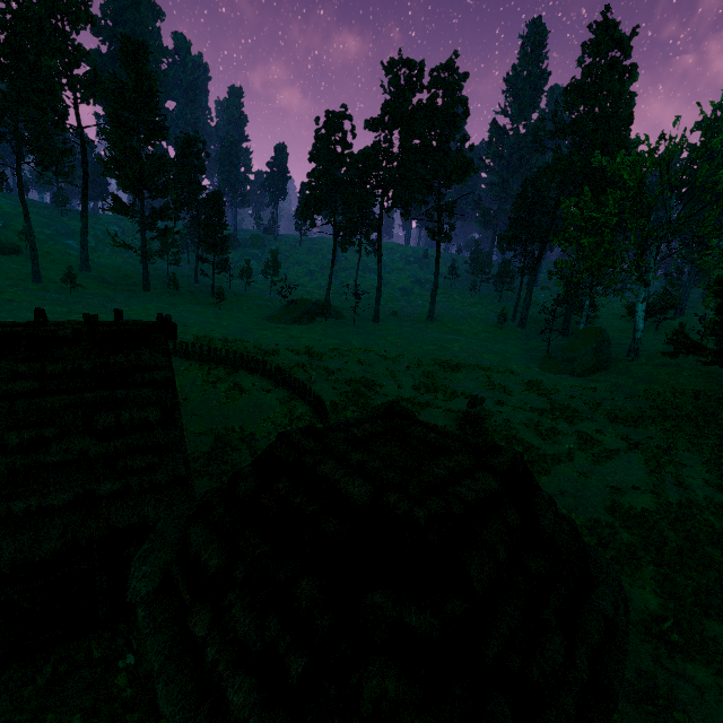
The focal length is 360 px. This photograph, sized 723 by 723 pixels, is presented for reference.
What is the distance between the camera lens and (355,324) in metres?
53.3

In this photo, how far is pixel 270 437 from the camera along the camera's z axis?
21.3 m

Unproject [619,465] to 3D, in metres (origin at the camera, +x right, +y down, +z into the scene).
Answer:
(13.77, 5.57, 19.28)

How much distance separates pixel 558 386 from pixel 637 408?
21.7 feet

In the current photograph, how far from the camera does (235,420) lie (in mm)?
22594

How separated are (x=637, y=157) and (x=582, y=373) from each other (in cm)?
2209

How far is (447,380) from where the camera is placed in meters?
32.6

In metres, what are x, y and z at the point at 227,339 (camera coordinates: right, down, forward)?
(-11.83, -1.95, 31.94)

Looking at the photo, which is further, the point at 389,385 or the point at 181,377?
the point at 389,385

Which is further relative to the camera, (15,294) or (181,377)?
(15,294)

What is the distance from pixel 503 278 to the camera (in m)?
73.2

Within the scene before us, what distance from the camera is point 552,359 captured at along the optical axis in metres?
39.6

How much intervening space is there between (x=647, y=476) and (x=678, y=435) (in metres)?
7.60

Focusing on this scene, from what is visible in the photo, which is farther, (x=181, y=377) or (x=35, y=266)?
(x=35, y=266)

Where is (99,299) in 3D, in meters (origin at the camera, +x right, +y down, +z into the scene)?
(-33.89, -7.98, 46.84)

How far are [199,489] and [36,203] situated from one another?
317 feet

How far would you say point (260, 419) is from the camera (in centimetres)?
2259

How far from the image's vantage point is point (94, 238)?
73625 millimetres

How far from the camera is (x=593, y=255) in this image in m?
45.8

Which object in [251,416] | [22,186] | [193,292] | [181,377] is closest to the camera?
[251,416]

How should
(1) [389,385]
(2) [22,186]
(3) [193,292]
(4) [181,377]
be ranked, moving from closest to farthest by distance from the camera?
(4) [181,377] → (1) [389,385] → (2) [22,186] → (3) [193,292]

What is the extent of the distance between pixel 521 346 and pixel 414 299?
96.8ft

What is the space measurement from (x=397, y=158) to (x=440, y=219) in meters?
10.6
